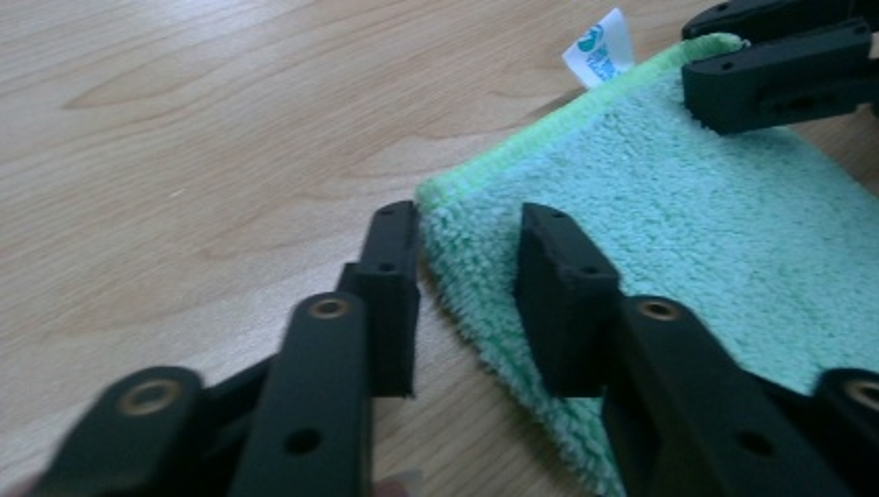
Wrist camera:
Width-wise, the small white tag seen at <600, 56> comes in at 2 centimetres.
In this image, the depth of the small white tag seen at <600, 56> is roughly 12 centimetres.
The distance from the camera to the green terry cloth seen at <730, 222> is 12 centimetres.
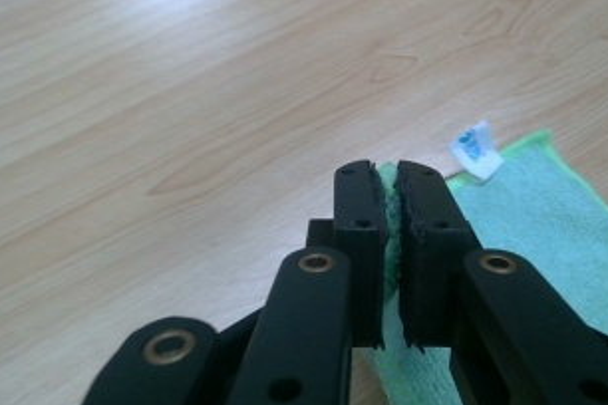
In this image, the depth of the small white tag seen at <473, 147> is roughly 22 centimetres.
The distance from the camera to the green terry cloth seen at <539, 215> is 21 centimetres.
